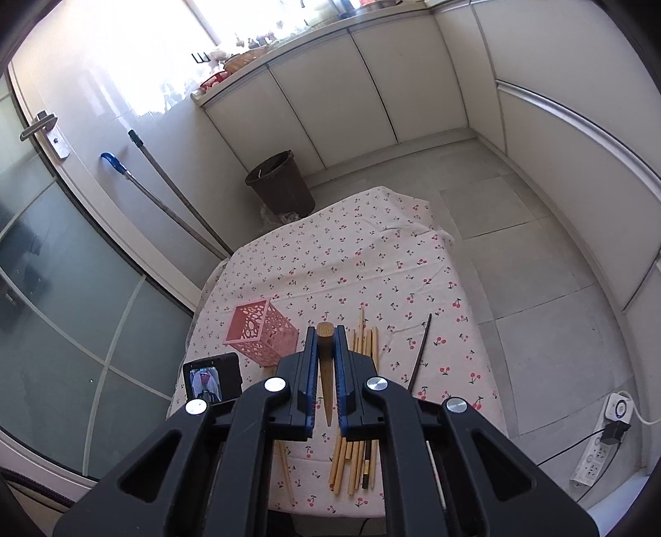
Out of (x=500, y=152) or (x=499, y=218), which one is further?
(x=500, y=152)

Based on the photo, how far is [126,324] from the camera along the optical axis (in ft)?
1.460

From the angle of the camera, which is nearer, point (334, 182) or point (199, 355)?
point (199, 355)

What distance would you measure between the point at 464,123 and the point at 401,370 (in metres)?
1.258

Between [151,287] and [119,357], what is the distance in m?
0.209

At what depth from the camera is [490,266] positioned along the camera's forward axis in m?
0.619

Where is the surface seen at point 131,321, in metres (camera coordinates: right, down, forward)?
(-0.456, 0.115, 0.459)

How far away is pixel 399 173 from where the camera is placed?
3.674 ft

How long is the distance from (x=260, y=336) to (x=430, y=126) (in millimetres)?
1231

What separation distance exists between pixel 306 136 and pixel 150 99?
0.778m

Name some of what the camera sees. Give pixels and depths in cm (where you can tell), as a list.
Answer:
- wooden chopstick (326, 359): 11.4 cm
- dark bin (281, 186): 105.5 cm
- power strip (603, 450)

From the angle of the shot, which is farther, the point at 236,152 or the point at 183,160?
the point at 236,152

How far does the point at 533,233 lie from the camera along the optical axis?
0.596 meters

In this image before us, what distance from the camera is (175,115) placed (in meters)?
0.815

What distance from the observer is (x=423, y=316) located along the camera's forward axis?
1.170 feet

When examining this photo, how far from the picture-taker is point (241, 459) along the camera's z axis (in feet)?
0.153

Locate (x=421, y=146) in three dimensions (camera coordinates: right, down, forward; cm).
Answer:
(48.8, -65.2, 112.6)

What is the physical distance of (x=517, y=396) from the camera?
38.8cm
